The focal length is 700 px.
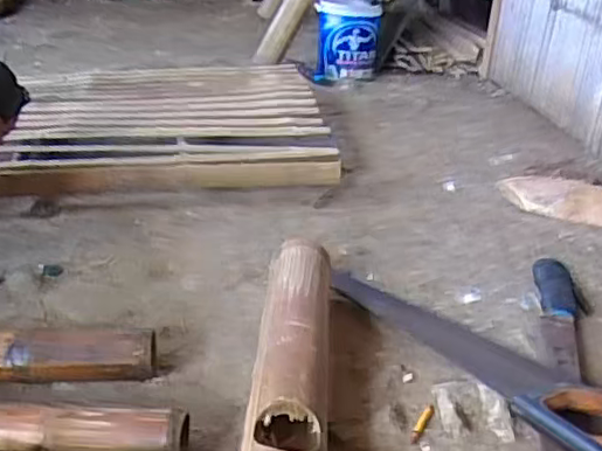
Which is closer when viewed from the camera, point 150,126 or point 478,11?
point 150,126

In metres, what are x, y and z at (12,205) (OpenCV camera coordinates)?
(-0.476, -0.034, 1.186)

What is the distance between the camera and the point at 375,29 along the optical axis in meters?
1.947

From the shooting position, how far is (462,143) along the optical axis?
4.920ft

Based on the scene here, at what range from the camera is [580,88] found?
1493mm

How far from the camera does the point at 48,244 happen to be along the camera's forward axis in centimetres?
105.6

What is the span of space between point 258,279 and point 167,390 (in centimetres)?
23.9

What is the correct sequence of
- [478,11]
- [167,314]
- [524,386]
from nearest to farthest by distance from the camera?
[524,386], [167,314], [478,11]

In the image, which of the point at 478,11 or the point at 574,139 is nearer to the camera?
the point at 574,139

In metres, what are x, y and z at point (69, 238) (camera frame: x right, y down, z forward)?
(-0.349, 0.020, 1.080)

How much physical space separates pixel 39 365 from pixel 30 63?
5.139ft

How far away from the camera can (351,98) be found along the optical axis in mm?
1800

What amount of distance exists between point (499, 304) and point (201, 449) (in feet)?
1.497

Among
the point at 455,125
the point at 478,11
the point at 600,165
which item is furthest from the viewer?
the point at 478,11

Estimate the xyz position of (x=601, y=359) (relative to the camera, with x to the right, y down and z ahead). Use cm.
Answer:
(37.2, 16.6, 85.3)

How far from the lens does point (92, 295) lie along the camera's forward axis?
94.5 centimetres

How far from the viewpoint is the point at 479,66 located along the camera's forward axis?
6.672ft

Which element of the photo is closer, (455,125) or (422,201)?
(422,201)

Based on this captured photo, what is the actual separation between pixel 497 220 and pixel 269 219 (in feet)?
1.257

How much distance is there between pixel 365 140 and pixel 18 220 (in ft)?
2.389

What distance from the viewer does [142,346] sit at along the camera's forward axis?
0.774 metres

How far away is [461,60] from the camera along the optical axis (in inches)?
81.32

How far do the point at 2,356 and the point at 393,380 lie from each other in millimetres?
423
